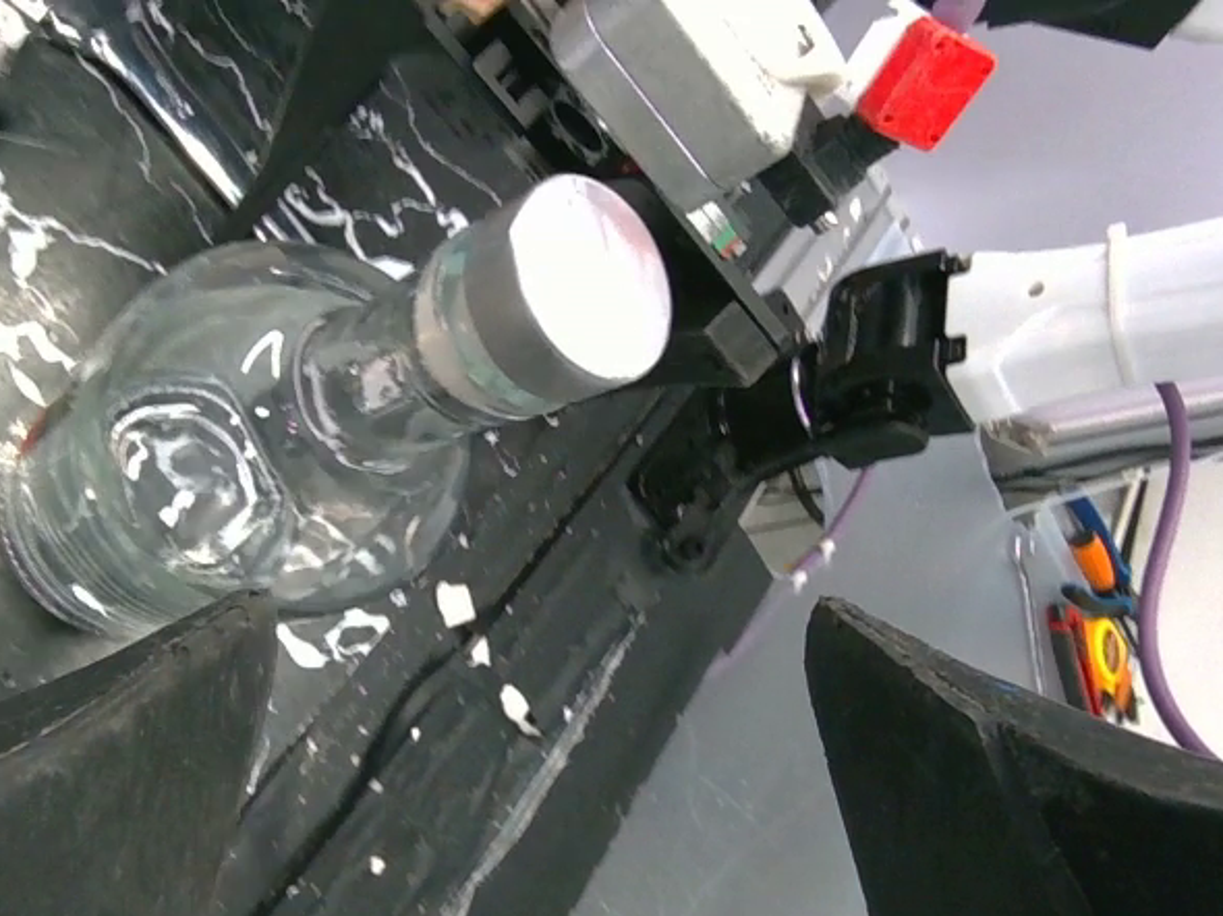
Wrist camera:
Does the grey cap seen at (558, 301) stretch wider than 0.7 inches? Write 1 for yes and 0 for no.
1
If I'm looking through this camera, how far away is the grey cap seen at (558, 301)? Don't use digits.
five inches
